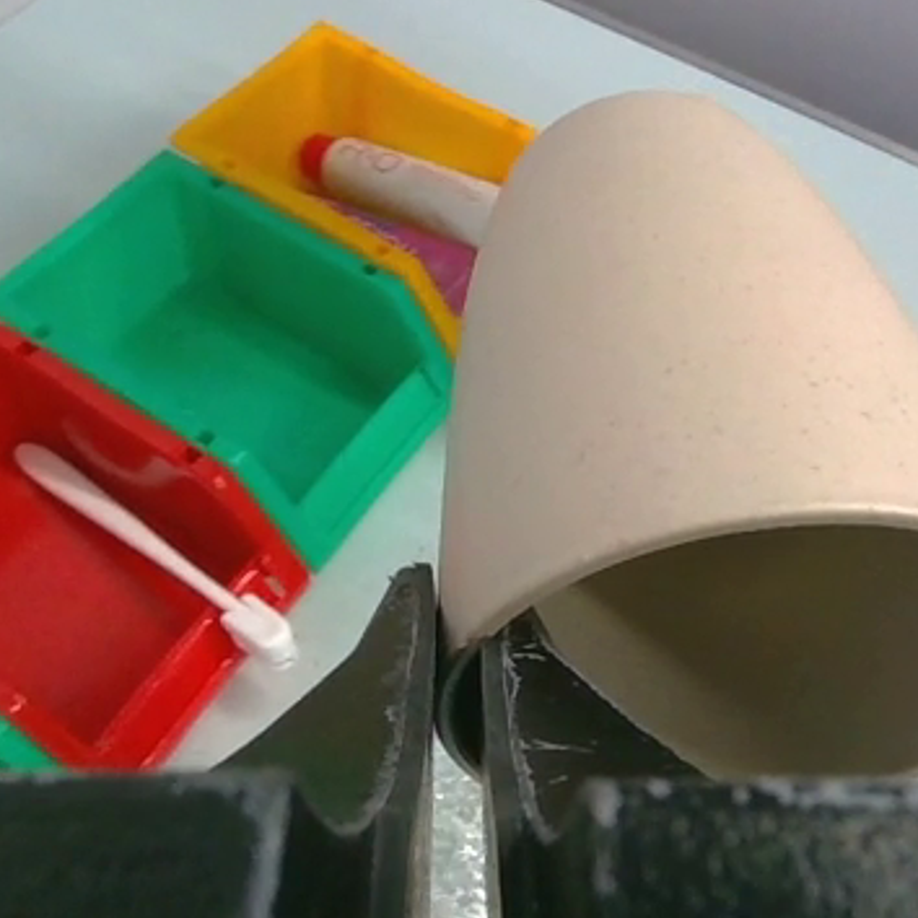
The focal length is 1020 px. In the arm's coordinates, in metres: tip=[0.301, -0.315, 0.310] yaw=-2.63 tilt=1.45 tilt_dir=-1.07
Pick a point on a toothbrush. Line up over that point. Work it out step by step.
Toothbrush: at (255, 626)
Spot straight below the gripper: (463, 599)
Offset right in the image ≈ -0.066 m
Offset up in the image ≈ 0.098 m, ignoring height (the point only appears below the landing spot because of the viewpoint)
Image right, in the arm's axes = (cos(yaw), sin(yaw)) = (cos(-2.63), sin(-2.63)) = (-0.872, -0.490)
Image up, in the arm's axes = (-sin(yaw), cos(yaw)) = (0.490, -0.872)
Move = offset right × image right + offset up × image up = -0.066 × (-0.872, -0.490) + 0.098 × (0.490, -0.872) = (0.106, -0.053) m
New position = tip + move = (0.301, -0.315) + (0.106, -0.053) = (0.407, -0.368) m
Length of the move = √(0.106² + (-0.053)²) = 0.119 m
Already lined up (within 0.02 m)? 0.119 ≥ 0.02, so no
